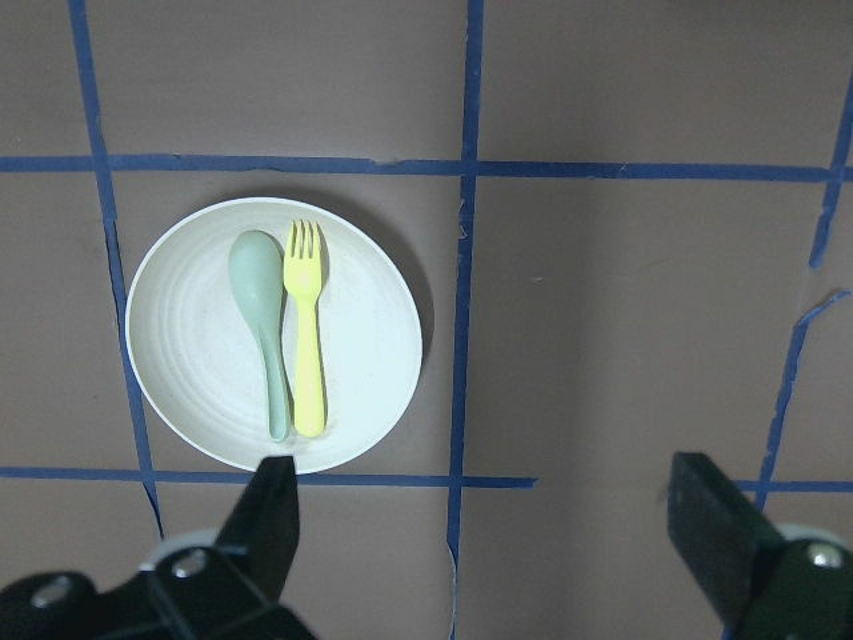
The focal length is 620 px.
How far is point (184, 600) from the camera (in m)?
0.091
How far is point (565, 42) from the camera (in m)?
0.380
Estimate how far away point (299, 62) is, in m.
0.385
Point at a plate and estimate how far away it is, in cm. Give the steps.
Position in the image: (196, 366)
Edges: (126, 326), (422, 342)
Size in the image = sqrt((422 - 126)^2 + (342 - 326)^2) = 296 px
Physical size: about 19.8 cm
Depth = focal length * physical size / size in the image = 620 * 19.8 / 296 = 41.5 cm
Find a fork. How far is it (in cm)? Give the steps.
Position in the image: (303, 252)
Edges: (301, 220), (305, 435)
Size in the image = sqrt((305 - 301)^2 + (435 - 220)^2) = 215 px
Physical size: about 15.6 cm
Depth = focal length * physical size / size in the image = 620 * 15.6 / 215 = 45.0 cm
